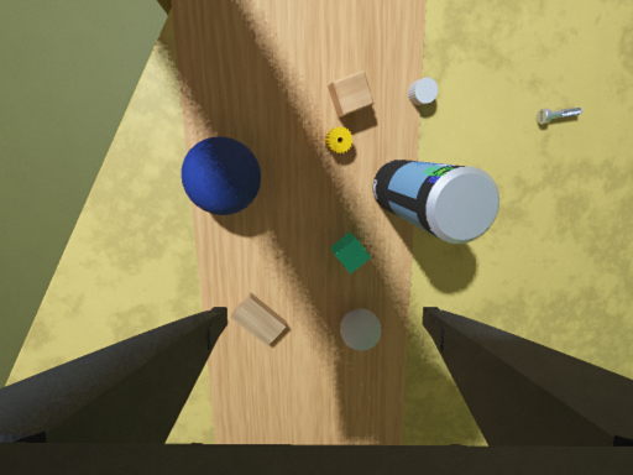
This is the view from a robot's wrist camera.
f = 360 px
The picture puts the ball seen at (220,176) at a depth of twenty-eight centimetres.
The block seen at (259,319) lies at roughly thirty-seven centimetres from the camera.
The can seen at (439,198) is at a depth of twenty-four centimetres.
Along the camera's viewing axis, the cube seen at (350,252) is thirty-five centimetres out.
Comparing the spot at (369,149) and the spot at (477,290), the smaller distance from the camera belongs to the spot at (369,149).
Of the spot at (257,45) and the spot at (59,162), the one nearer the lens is the spot at (257,45).
